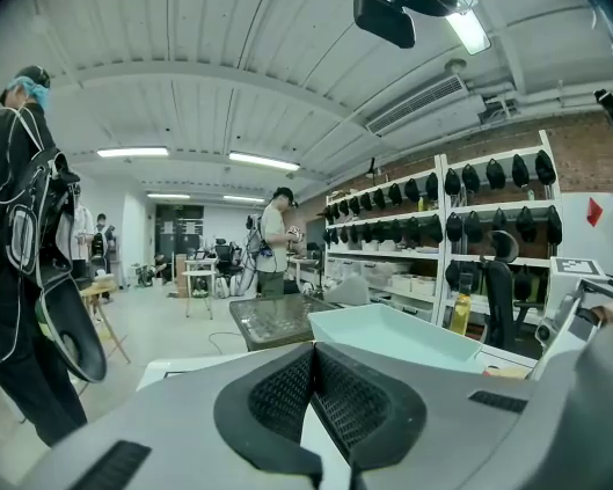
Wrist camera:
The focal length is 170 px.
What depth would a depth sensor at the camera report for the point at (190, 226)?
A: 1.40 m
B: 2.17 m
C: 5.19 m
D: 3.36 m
C
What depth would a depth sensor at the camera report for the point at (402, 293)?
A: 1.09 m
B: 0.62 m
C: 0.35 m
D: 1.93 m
D
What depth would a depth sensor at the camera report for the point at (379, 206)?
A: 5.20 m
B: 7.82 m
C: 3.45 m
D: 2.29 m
D
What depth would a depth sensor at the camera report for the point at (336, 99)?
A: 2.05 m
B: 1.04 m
A
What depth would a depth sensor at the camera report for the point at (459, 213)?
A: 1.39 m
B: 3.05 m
A
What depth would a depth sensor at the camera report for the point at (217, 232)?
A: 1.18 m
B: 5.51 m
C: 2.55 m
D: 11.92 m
B
